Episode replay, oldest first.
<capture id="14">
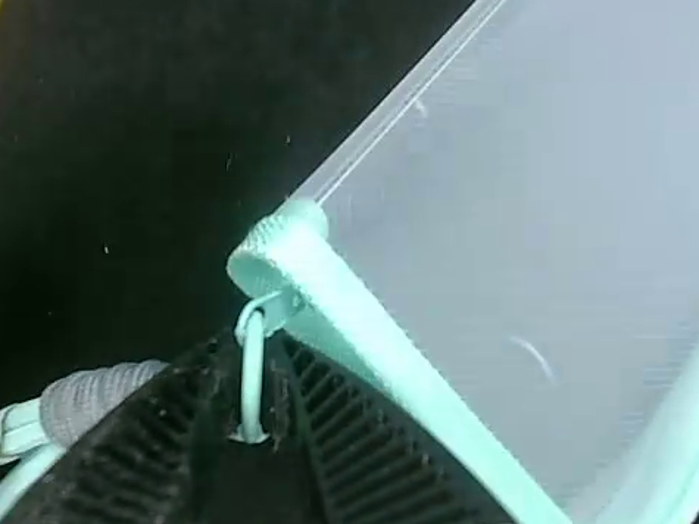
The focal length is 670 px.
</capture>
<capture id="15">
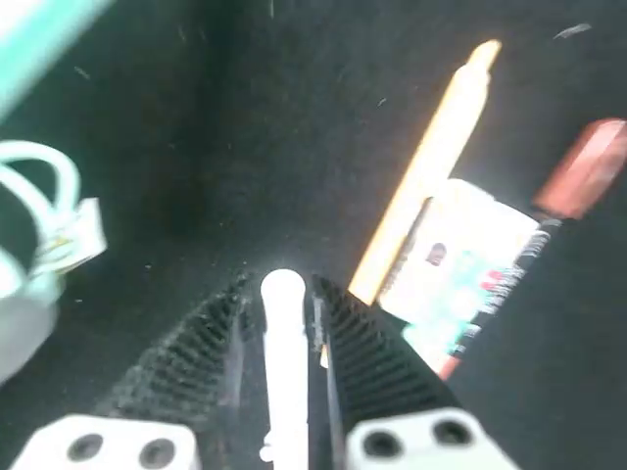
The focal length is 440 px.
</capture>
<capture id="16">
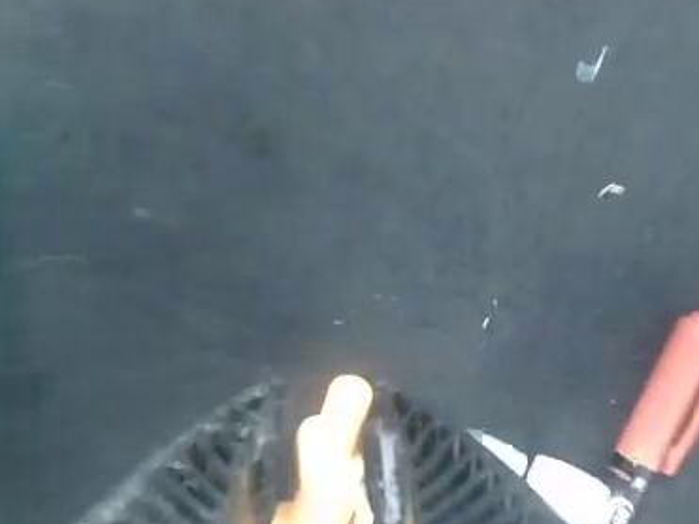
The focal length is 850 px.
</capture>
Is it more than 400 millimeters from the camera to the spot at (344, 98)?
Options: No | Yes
No

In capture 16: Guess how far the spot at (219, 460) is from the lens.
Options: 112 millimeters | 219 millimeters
112 millimeters

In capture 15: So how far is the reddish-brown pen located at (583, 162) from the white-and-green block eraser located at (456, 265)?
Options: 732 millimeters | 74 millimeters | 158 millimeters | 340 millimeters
74 millimeters

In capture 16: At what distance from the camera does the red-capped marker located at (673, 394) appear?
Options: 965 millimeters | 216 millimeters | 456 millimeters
216 millimeters

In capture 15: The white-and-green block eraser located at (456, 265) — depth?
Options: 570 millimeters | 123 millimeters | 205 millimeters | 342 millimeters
205 millimeters

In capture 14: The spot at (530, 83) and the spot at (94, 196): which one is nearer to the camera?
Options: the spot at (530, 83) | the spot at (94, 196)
the spot at (94, 196)

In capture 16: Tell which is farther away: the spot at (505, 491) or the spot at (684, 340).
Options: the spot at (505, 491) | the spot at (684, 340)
the spot at (684, 340)

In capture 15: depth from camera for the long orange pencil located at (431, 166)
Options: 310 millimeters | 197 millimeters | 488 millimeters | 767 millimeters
197 millimeters

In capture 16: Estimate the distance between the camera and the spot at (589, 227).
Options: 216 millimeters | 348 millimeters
216 millimeters

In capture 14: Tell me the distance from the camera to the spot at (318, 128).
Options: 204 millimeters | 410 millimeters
204 millimeters

